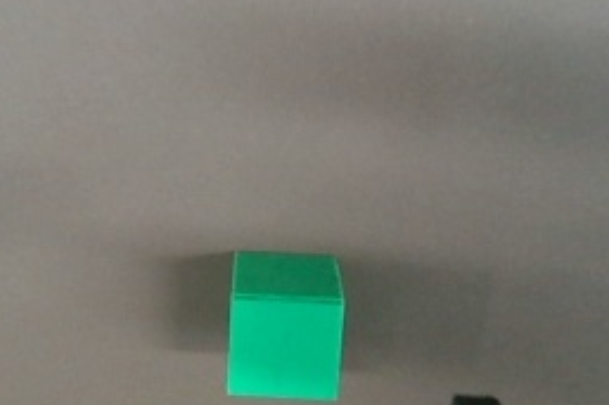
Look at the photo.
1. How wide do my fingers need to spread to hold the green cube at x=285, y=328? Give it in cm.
3.4 centimetres
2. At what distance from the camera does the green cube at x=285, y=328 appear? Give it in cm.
26.9 centimetres
